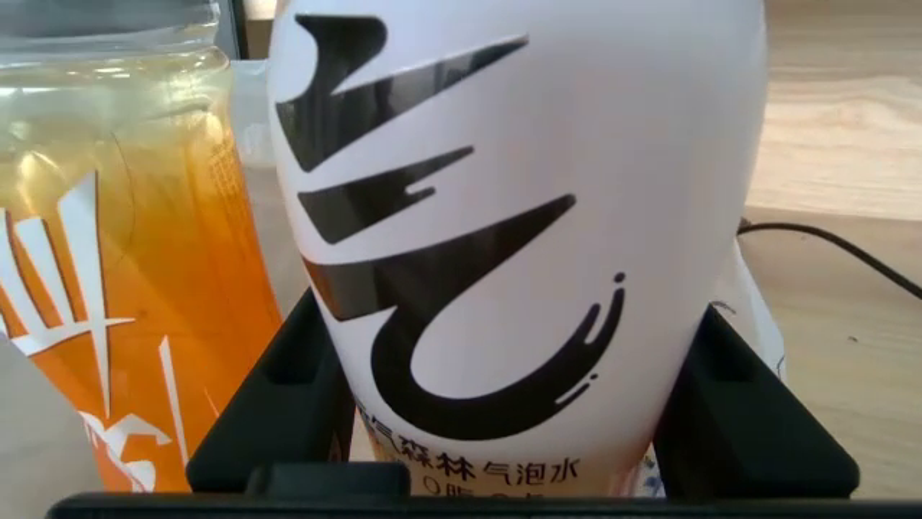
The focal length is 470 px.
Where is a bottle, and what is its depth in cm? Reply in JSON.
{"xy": [516, 136], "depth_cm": 5.0}
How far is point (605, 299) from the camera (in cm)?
6.1
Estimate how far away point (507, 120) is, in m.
0.050
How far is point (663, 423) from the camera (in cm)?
9.2
